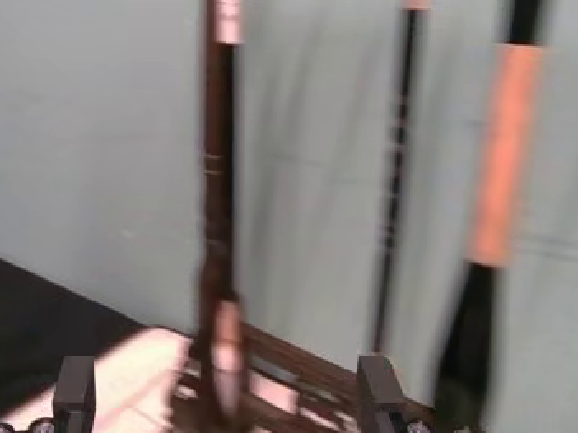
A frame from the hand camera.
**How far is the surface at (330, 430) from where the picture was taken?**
The camera is 36.5 cm from the surface at (330, 430).

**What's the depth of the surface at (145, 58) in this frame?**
It's roughly 48.8 cm from the lens.

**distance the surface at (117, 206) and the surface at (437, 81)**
It's about 29.9 cm.

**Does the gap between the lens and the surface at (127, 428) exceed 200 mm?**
Yes

